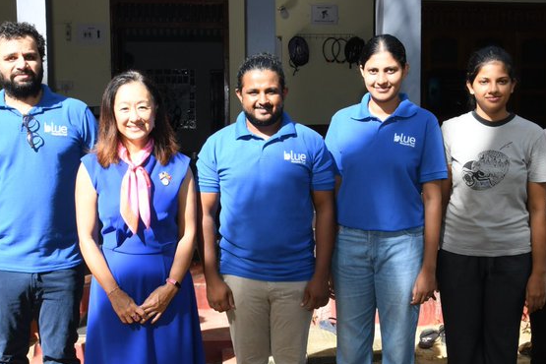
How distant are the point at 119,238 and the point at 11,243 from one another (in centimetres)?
47

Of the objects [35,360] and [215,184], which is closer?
[215,184]

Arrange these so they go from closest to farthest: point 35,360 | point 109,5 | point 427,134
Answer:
point 427,134 → point 35,360 → point 109,5

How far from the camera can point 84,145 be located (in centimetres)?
335

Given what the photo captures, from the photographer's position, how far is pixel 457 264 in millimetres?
3083

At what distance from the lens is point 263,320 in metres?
3.12

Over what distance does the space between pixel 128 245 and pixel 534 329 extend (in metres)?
1.64

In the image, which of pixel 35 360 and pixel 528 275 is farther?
pixel 35 360

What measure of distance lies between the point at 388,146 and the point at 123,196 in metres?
0.99

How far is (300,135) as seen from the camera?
308 centimetres

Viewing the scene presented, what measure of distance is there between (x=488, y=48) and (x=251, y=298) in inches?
51.7

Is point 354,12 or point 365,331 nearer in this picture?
point 365,331

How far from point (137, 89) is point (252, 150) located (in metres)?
0.47

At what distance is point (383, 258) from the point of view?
3.07m

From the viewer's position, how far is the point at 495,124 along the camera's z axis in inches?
121

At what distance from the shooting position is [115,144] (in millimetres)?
3071

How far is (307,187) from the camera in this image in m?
3.05

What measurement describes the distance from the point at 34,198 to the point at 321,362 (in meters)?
2.32

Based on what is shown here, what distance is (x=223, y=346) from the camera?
14.3 feet

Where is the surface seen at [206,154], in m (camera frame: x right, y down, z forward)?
(-0.25, -0.10, 3.14)

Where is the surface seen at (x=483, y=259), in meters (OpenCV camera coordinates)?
(0.80, 0.29, 3.07)

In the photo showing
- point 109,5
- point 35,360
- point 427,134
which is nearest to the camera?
point 427,134

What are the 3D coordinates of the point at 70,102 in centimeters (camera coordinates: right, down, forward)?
(-82, -32, 339)
